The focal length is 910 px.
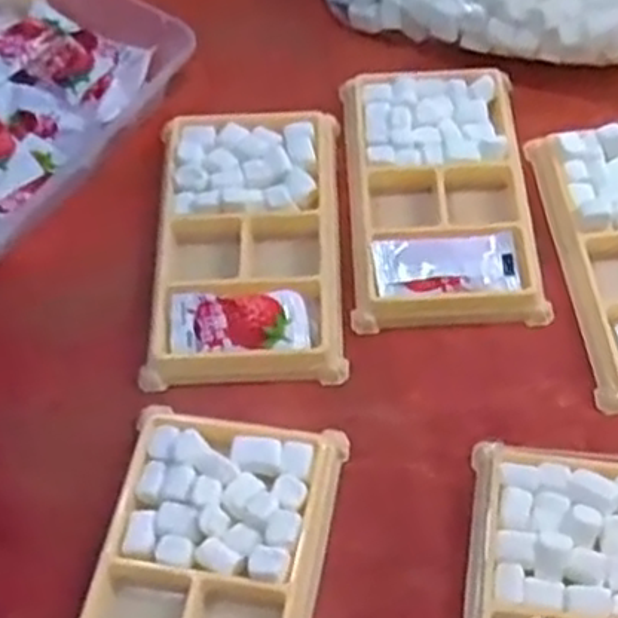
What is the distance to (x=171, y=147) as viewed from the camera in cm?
41.6

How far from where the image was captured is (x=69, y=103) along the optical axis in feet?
1.410

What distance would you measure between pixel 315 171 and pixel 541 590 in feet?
0.667

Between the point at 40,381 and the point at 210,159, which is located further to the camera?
the point at 210,159

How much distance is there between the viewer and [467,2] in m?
0.426

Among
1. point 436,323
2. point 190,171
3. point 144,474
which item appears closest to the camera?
point 144,474

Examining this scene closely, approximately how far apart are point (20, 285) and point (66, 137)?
0.254 ft

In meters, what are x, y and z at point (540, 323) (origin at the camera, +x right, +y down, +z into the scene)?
(0.094, 0.006, 0.364)

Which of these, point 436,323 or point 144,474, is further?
point 436,323

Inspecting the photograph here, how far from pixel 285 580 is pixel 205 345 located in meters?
0.102

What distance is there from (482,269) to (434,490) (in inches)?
3.77

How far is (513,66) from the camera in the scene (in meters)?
0.443

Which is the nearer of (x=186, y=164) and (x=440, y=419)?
(x=440, y=419)

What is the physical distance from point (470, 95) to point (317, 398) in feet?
0.540

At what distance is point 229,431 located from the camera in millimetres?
339

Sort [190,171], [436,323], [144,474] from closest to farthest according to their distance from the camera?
[144,474], [436,323], [190,171]

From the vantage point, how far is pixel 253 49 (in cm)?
46.3

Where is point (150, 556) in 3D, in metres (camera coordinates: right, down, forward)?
(-0.054, 0.085, 0.314)

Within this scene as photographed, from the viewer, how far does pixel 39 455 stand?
0.354m

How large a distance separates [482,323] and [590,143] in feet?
0.329

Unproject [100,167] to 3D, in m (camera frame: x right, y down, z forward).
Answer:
(-0.093, -0.063, 0.421)

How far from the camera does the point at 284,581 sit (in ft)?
1.002

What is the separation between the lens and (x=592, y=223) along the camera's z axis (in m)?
0.375
